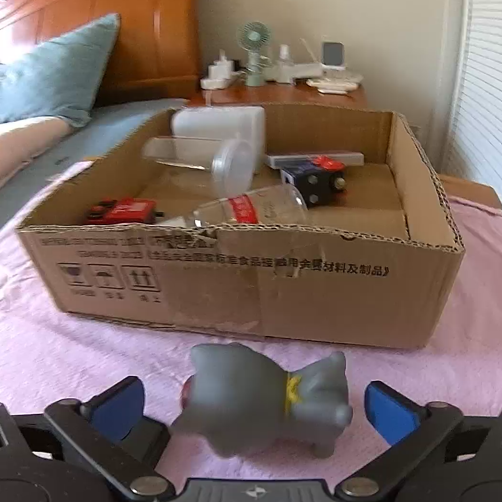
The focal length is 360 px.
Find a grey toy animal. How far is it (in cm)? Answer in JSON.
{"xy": [239, 400], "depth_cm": 13.5}
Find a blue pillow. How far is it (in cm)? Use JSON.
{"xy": [55, 79], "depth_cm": 74.9}
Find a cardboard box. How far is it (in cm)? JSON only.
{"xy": [369, 276], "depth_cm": 15.9}
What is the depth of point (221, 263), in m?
0.170
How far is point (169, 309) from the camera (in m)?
0.203
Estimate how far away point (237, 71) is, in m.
0.941
